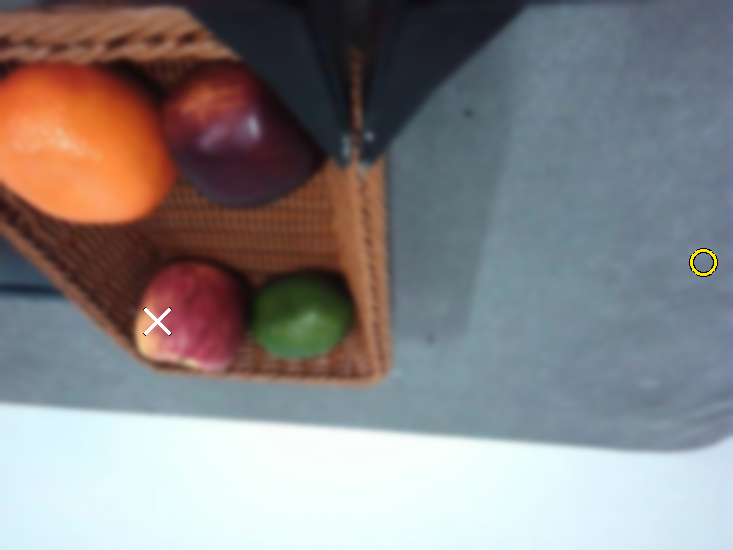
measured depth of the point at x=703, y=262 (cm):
34
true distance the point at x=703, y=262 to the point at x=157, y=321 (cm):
35
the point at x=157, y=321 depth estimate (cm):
33
